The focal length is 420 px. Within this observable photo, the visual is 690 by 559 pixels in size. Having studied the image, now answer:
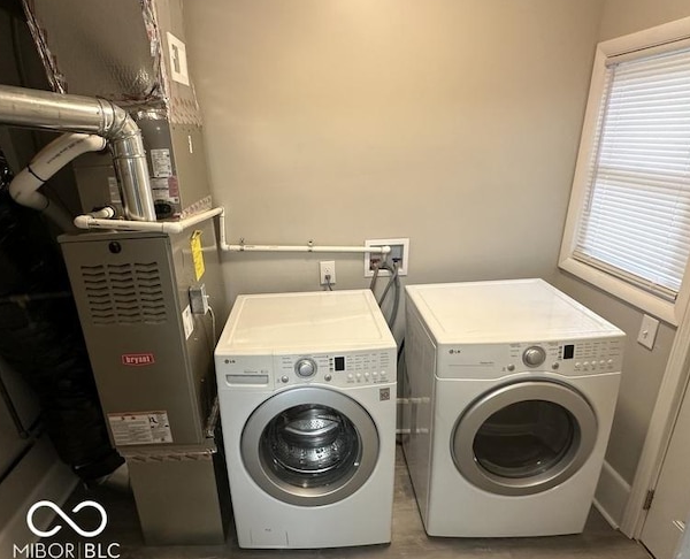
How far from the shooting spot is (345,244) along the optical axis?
6.39 feet

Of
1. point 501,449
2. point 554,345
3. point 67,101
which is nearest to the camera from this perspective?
point 67,101

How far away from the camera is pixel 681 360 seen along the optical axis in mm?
1391

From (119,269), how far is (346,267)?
100 centimetres

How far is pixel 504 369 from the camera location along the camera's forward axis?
4.42 feet

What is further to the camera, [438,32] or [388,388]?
[438,32]

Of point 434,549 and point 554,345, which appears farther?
point 434,549

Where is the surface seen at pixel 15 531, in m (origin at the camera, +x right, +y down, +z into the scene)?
(-1.24, 0.95, 1.57)

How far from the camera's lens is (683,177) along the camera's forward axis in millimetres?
1414

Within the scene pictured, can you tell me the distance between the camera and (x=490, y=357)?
1336 mm

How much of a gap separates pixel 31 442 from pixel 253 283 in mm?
1088

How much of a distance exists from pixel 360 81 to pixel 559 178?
3.34 feet

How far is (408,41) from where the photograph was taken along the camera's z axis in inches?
66.9

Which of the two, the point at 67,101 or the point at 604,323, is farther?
the point at 604,323

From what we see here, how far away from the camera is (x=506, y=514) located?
5.11ft

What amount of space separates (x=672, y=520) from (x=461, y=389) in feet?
3.04

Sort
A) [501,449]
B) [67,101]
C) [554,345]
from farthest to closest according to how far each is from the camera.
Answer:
[501,449] > [554,345] > [67,101]

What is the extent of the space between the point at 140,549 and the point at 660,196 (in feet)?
7.87

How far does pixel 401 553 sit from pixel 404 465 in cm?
47

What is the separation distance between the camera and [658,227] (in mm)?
1519

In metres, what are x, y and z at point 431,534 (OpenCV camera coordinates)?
(0.34, 1.01, 1.62)

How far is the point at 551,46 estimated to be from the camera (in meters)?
1.74

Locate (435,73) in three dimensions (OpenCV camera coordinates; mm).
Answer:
(378, -862, 1743)
